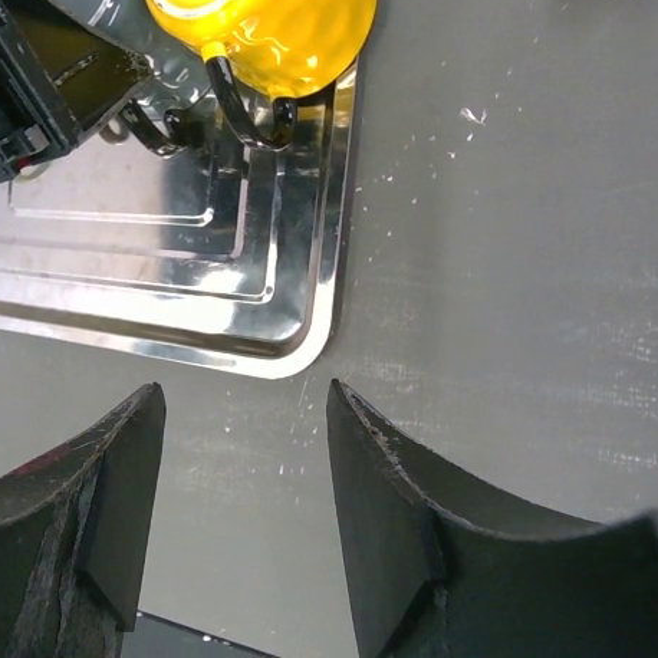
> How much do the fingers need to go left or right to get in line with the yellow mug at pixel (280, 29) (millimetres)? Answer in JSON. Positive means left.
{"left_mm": -13}
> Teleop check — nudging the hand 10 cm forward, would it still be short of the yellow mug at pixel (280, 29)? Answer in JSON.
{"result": true}
